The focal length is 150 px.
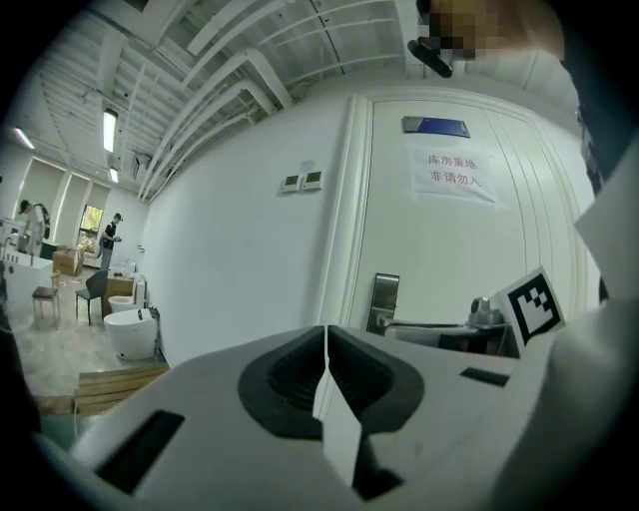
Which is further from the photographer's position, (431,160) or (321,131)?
(321,131)

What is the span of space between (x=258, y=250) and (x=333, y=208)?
1.264 feet

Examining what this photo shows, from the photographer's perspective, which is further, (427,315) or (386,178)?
(386,178)

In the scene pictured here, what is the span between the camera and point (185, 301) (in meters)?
0.888

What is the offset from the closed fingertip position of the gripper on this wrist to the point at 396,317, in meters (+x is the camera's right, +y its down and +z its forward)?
(0.209, 0.133, 0.283)

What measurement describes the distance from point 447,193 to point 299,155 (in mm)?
664

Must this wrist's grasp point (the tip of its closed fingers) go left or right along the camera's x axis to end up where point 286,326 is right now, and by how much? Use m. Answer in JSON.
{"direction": "left", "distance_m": 0.143}

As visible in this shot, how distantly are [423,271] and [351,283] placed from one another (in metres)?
0.218

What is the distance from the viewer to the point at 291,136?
0.734 m

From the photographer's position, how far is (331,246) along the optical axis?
487 millimetres

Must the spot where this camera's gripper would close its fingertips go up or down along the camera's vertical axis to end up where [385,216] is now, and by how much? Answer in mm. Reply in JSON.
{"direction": "up", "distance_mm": 177}

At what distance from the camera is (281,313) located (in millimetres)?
541

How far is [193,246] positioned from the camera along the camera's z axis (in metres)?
0.954

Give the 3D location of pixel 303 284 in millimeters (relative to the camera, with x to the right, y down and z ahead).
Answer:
(-69, 110, 527)

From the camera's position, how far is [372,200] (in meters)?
0.489

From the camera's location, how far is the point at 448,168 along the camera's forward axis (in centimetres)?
39.3

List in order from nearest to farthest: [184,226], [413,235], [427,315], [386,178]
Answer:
[427,315] → [413,235] → [386,178] → [184,226]

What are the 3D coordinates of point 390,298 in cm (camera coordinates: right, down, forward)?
(19.8, 13.0, 40.3)

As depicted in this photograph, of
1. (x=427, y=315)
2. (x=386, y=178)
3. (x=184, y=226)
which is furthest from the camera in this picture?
(x=184, y=226)

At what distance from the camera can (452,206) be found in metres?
0.378

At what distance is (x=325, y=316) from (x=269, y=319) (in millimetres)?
256

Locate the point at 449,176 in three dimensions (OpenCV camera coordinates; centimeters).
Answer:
(43.7, -26.8, 39.0)

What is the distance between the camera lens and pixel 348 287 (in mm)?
460

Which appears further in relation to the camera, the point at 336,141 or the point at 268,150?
the point at 268,150

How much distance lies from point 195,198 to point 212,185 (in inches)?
13.03

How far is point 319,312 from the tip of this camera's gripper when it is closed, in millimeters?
376

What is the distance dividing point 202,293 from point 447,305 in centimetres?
120.9
